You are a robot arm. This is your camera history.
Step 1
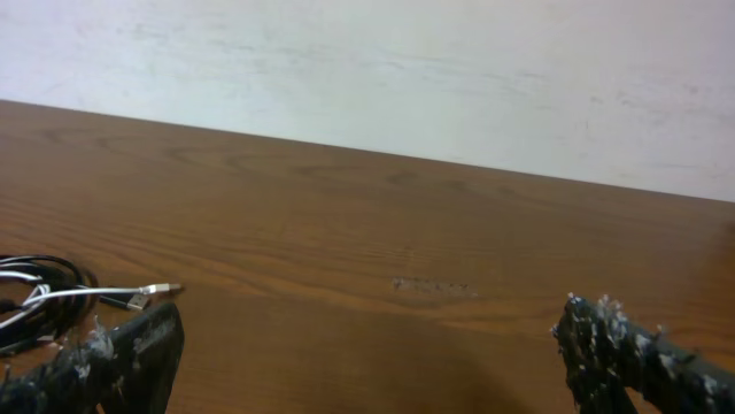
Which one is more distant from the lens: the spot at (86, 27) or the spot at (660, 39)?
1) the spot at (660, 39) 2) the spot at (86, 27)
2
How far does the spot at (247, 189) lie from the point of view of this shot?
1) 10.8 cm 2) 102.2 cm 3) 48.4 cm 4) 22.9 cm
3
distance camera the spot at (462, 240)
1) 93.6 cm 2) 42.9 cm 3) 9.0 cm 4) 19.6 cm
2
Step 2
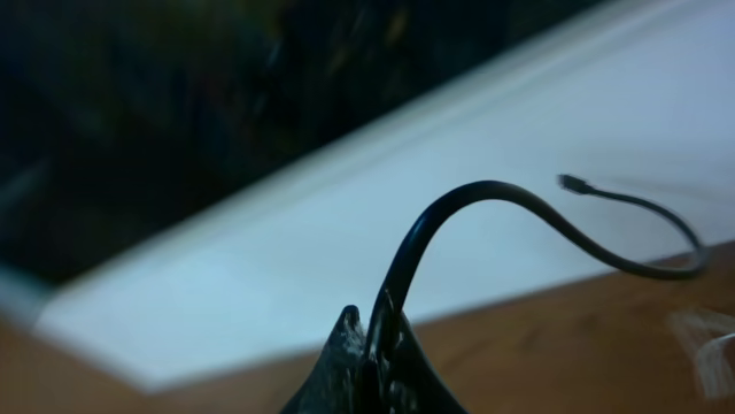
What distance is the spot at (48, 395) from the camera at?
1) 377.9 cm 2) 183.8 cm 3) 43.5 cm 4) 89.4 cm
4
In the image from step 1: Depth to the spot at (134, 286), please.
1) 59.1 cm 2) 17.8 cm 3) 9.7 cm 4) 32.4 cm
4
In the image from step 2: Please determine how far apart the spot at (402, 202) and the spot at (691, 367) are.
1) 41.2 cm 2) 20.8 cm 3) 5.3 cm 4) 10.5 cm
1
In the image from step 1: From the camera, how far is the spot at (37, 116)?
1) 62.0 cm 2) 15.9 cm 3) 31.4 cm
1
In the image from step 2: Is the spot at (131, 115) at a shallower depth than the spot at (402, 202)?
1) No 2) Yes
1
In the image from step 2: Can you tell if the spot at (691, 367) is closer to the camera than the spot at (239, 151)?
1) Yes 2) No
1
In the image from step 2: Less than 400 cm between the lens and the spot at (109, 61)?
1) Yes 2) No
1
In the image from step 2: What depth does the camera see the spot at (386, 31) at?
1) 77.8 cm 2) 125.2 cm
2
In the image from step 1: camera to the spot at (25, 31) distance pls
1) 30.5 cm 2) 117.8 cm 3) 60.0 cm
3
